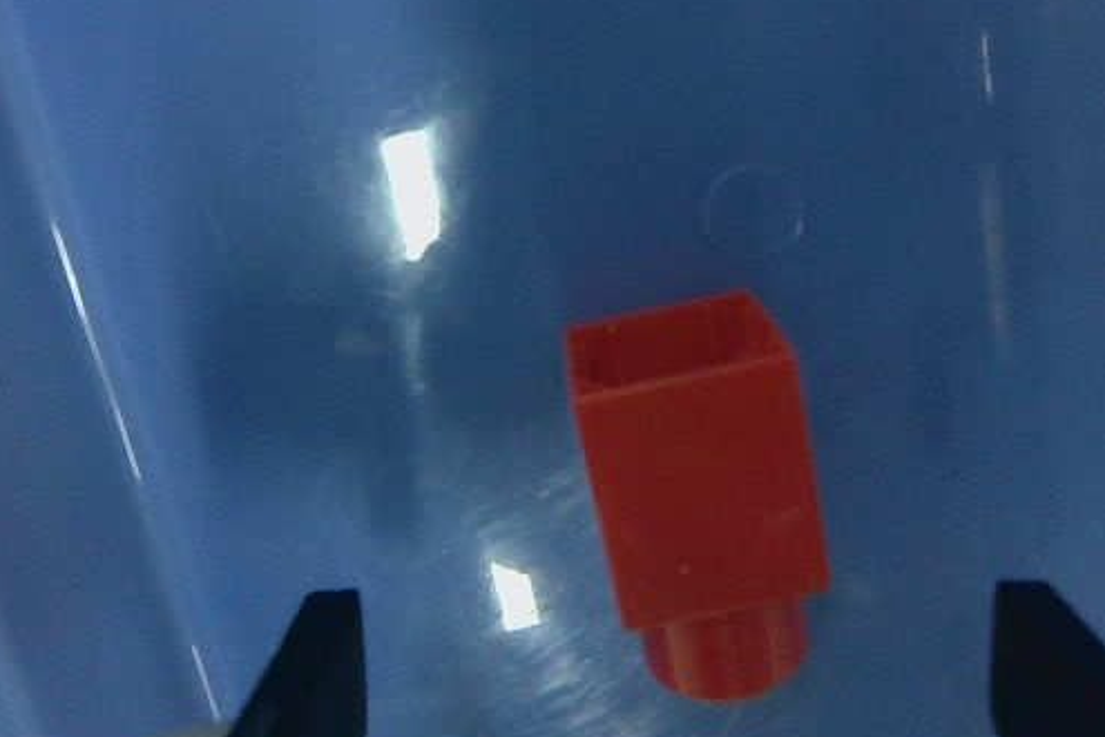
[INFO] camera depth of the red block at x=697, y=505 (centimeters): 14.9
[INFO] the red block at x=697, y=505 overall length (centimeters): 6.1
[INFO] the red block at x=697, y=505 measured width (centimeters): 3.2
